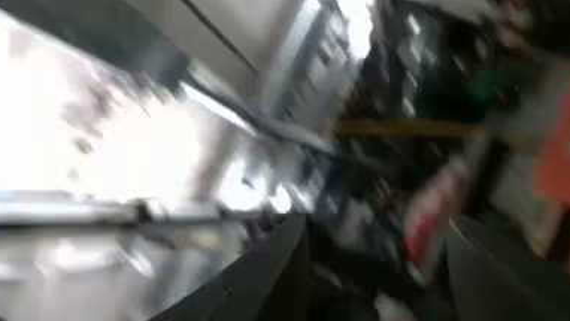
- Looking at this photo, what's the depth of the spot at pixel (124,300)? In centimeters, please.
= 384.6
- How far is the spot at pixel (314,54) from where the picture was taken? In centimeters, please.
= 491.2
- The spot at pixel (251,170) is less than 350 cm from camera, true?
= Nope.
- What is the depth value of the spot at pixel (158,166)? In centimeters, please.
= 368.2
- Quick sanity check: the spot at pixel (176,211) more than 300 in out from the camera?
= Nope.
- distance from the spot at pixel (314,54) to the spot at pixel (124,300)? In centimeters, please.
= 284.2
